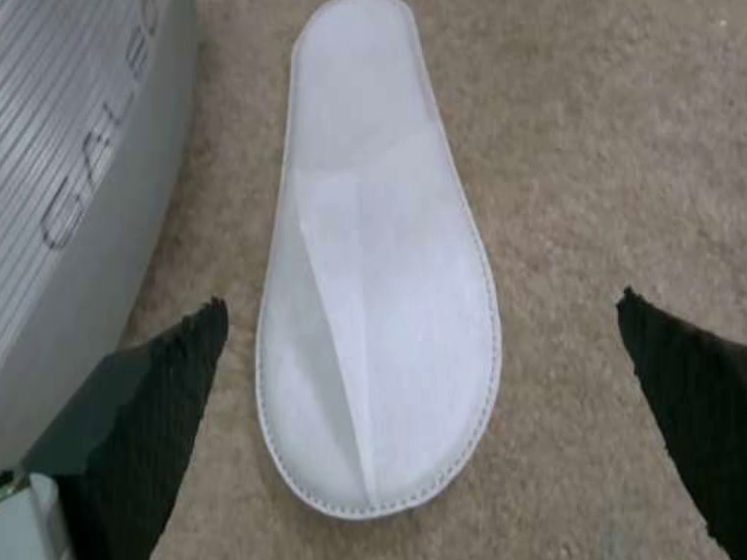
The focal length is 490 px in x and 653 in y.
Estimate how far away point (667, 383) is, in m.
0.10
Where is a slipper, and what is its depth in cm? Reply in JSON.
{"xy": [376, 287], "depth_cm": 21.3}
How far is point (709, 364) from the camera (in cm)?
8.7
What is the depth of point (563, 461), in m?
0.18
